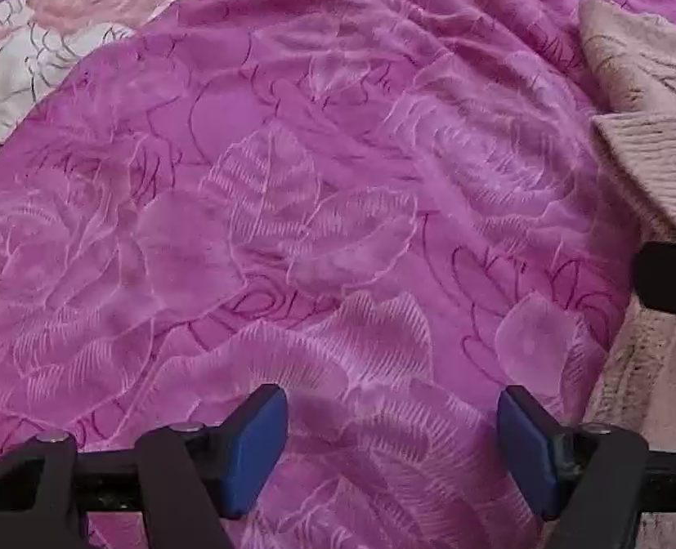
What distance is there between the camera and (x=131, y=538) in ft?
0.488

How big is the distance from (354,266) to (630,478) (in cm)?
13.4

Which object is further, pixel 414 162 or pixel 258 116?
pixel 258 116

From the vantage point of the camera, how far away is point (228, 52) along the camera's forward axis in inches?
11.66

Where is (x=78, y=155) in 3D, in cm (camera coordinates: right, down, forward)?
(-11.5, -5.1, 24.9)

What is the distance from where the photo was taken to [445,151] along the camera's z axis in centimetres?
24.0

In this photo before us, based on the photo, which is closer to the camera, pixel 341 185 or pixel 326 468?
pixel 326 468

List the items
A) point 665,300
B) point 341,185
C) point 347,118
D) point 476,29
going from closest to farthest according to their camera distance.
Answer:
point 665,300, point 341,185, point 347,118, point 476,29

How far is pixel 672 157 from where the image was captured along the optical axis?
19.9cm

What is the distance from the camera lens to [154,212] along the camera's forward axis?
227mm

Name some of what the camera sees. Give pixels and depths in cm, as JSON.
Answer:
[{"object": "bright pink flower-patterned quilt", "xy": [243, 202], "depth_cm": 22.9}]

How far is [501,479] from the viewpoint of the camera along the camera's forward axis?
153 millimetres

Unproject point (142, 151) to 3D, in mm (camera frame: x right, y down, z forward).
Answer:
(-84, -51, 248)

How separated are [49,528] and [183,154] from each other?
0.654 ft

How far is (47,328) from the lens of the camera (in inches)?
7.65

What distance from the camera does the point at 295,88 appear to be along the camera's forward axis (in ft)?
0.908

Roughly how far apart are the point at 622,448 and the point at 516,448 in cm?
3.3
